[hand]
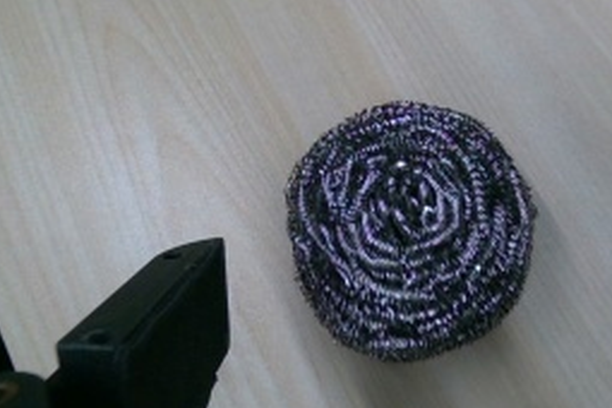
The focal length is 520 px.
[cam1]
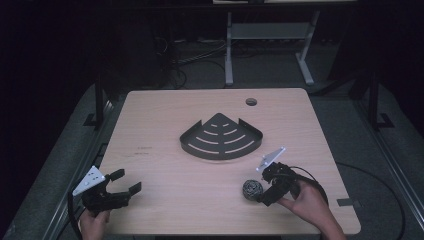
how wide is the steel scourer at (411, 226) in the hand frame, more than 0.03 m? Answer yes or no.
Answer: yes
